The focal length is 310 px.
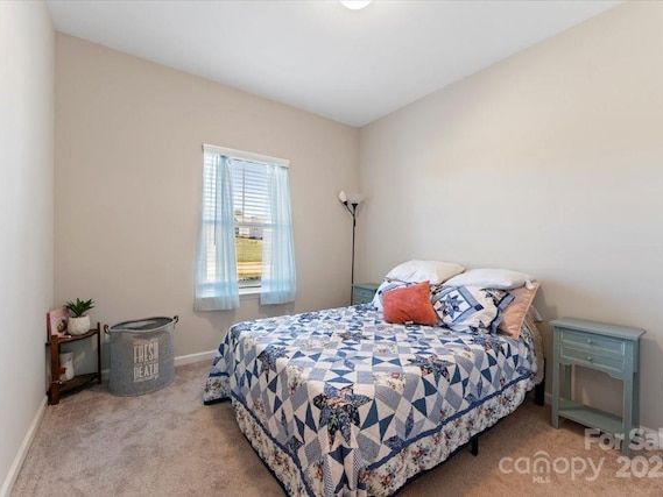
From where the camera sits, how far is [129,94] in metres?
2.65

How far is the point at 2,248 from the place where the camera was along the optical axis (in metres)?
1.37

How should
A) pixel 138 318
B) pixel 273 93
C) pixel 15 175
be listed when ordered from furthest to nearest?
1. pixel 273 93
2. pixel 138 318
3. pixel 15 175

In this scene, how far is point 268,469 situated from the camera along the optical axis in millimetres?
1553

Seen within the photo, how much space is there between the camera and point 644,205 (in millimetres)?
1894

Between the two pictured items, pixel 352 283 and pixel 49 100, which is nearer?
pixel 49 100

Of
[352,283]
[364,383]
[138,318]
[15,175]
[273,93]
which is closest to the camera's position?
[364,383]

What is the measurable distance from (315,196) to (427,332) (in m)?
2.23

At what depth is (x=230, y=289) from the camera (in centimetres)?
309

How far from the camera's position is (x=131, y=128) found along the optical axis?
265 cm

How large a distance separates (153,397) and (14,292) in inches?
48.1

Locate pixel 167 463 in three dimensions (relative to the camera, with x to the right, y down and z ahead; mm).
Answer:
(-862, 1131, 1623)

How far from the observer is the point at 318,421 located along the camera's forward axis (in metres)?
1.20

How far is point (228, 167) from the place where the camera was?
10.2 ft

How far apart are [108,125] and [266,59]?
1.42 m

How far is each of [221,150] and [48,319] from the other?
1.94m

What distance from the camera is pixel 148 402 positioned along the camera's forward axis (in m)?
2.26

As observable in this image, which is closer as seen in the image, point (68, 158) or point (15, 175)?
point (15, 175)

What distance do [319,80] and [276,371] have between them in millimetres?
2669

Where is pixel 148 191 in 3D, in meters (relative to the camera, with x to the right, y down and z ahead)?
(-1.62, -0.51, 2.74)

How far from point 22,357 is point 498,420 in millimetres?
2691

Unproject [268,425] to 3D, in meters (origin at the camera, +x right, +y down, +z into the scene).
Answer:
(-0.31, 0.88, 1.53)

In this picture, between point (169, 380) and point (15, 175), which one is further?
point (169, 380)
